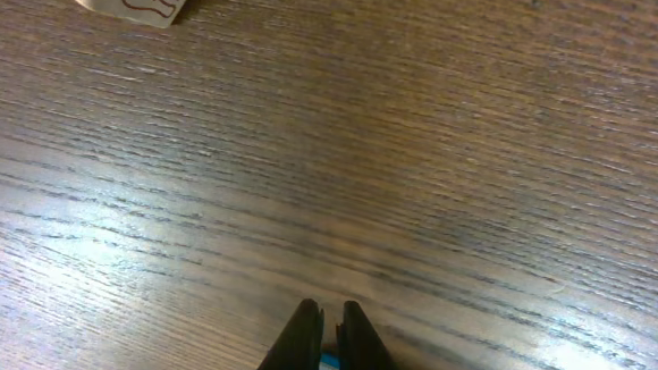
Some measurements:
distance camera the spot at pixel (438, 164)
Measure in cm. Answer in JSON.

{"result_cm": 9.8}

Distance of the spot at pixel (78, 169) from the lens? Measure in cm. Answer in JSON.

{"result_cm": 12.0}

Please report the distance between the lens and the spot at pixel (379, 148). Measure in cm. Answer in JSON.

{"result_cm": 10.0}

